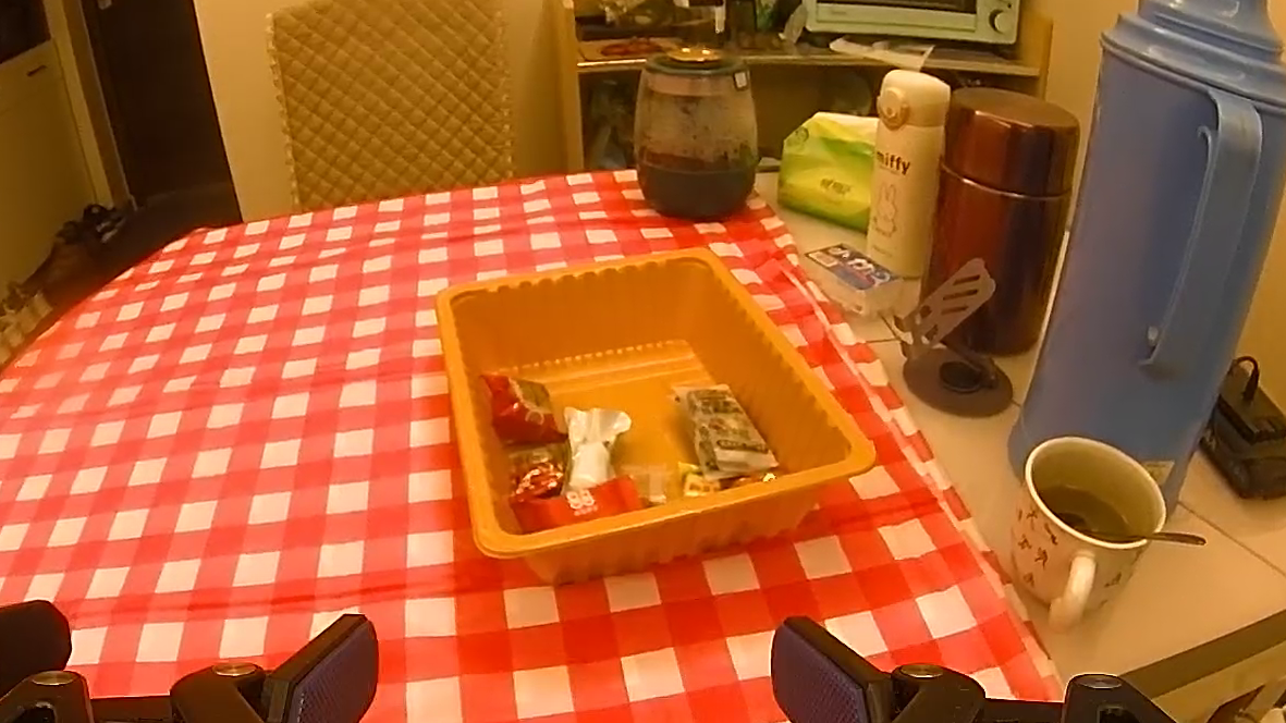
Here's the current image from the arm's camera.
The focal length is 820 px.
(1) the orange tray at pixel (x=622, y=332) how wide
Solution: 21.5 cm
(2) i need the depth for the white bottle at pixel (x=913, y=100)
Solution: 59.6 cm
